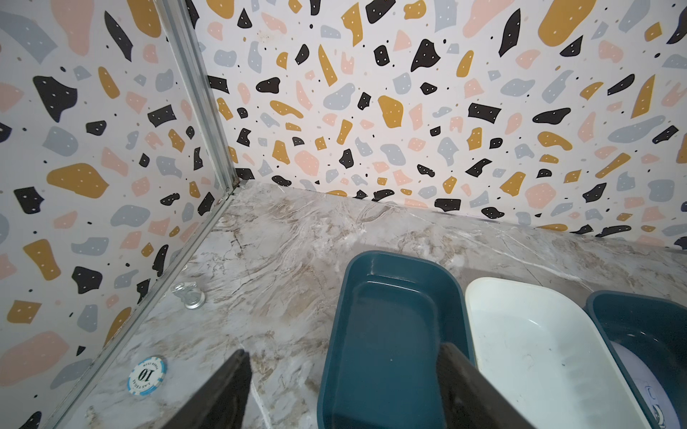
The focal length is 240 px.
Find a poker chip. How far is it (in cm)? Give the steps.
Position in the image: (146, 375)
Opposite edges: (137, 364), (156, 388)
Size in pixels = √((156 − 137)² + (388 − 364)²) = 31 px
Physical size ≈ 4.0 cm
Distance = focal length × physical size ÷ size in pixels = 240 × 4.0 ÷ 31 = 31.0 cm
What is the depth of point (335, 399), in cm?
29.1
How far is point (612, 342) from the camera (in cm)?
34.7
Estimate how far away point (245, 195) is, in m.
0.54
